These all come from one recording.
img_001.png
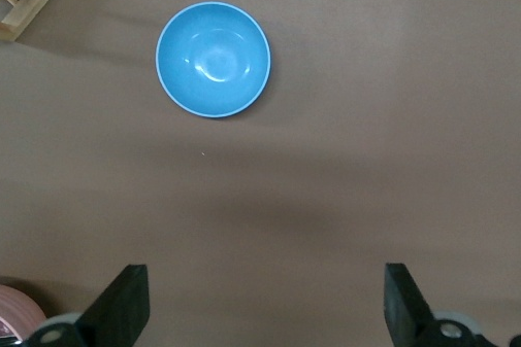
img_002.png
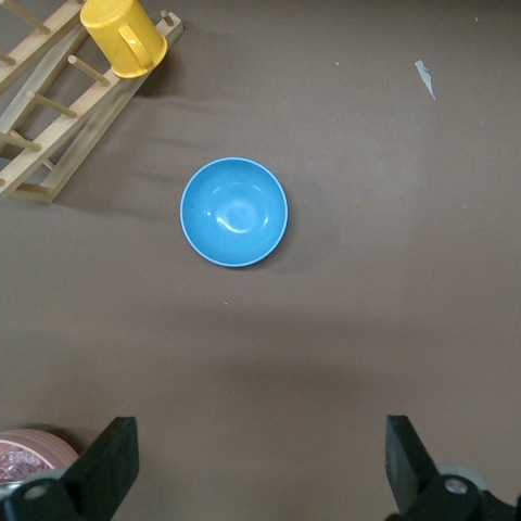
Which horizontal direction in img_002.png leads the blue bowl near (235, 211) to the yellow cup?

left

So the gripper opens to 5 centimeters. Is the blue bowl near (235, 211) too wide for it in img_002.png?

Yes

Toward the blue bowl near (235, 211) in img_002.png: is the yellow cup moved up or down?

down

